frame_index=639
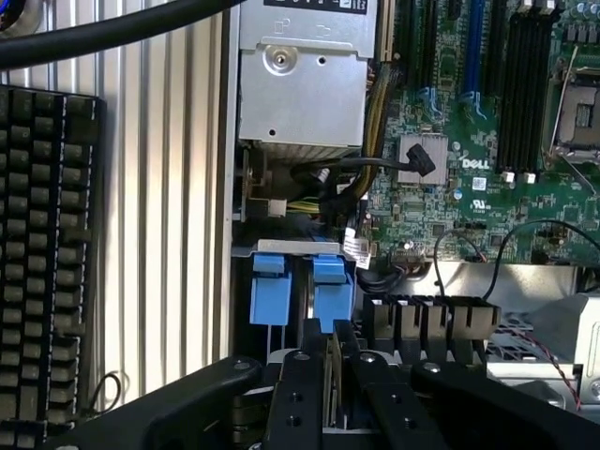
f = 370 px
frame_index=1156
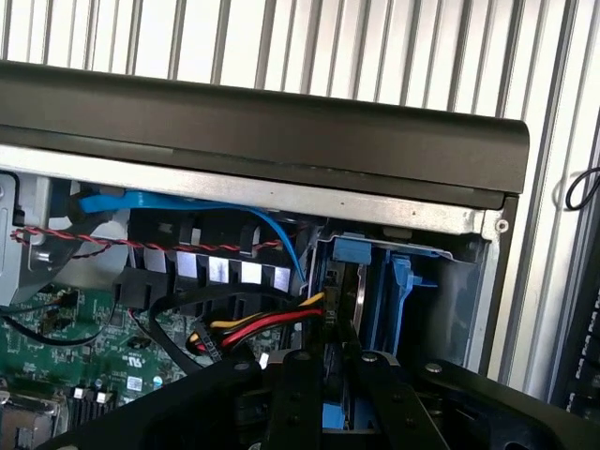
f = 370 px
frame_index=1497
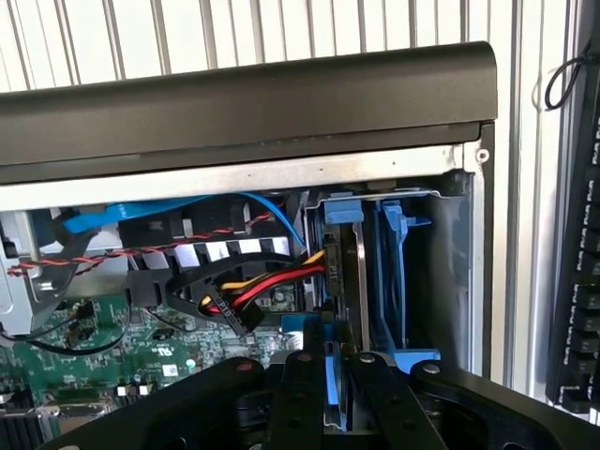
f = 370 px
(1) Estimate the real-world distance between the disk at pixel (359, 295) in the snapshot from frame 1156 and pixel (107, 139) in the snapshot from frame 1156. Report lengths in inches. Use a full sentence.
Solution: A string stretched from the disk at pixel (359, 295) in the snapshot from frame 1156 to pixel (107, 139) in the snapshot from frame 1156 would measure 5.1 inches.
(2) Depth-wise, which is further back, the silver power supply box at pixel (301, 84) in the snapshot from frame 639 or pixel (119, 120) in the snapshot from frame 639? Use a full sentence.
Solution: Of the silver power supply box at pixel (301, 84) in the snapshot from frame 639 and pixel (119, 120) in the snapshot from frame 639, the one with the larger depth is pixel (119, 120) in the snapshot from frame 639.
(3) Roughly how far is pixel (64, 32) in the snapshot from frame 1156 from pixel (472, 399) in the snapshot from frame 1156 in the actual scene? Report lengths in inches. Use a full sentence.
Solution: The 3D distance between pixel (64, 32) in the snapshot from frame 1156 and pixel (472, 399) in the snapshot from frame 1156 comes to 16.5 inches.
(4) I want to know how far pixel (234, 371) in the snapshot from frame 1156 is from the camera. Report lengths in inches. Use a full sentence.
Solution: The distance from the camera to pixel (234, 371) in the snapshot from frame 1156 is 3.9 inches.
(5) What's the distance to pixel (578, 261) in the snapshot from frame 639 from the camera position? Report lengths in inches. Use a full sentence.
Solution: Relative to the camera, pixel (578, 261) in the snapshot from frame 639 sits at a depth of 14.2 inches.
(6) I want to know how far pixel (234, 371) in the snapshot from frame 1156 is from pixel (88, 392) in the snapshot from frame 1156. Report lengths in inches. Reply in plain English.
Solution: Straight-line distance, pixel (234, 371) in the snapshot from frame 1156 to pixel (88, 392) in the snapshot from frame 1156: 11.1 inches.
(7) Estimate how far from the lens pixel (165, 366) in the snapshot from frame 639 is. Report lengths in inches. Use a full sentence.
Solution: The distance between the camera and pixel (165, 366) in the snapshot from frame 639 comes out to 14.5 inches.
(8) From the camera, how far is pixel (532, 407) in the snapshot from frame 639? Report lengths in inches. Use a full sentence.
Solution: The distance from the camera to pixel (532, 407) in the snapshot from frame 639 is 3.4 inches.
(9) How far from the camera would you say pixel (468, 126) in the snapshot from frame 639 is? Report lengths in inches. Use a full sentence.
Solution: The depth at pixel (468, 126) in the snapshot from frame 639 is 13.4 inches.
